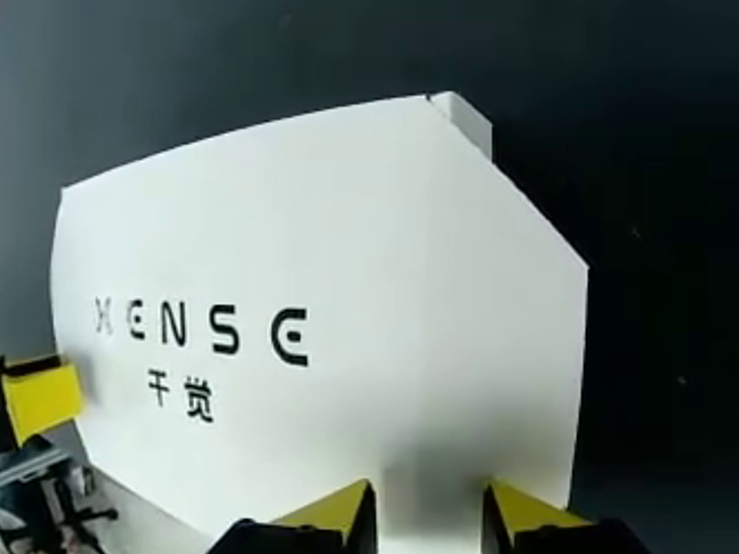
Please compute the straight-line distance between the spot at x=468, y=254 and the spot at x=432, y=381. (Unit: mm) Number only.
33

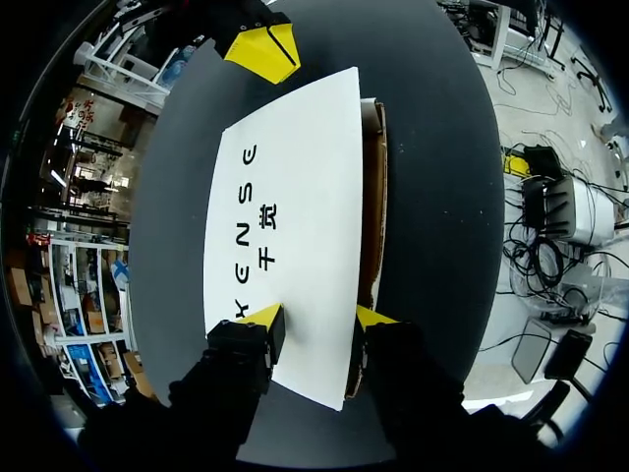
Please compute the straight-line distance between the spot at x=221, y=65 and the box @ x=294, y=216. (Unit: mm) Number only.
397

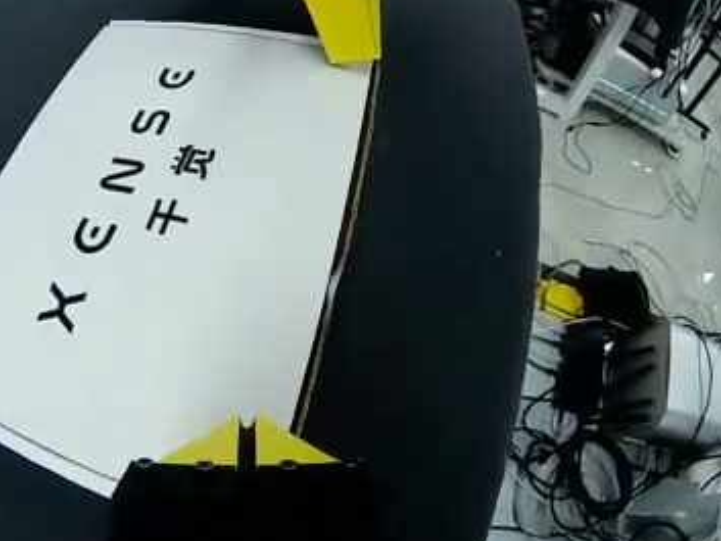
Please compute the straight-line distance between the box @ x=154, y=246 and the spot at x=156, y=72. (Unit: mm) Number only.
82

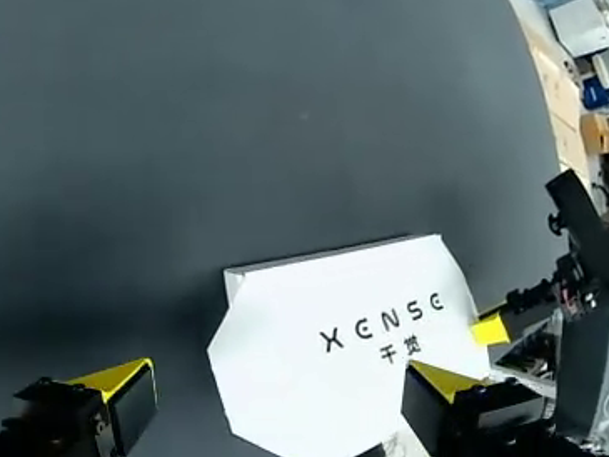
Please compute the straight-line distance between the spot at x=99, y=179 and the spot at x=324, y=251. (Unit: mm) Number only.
196

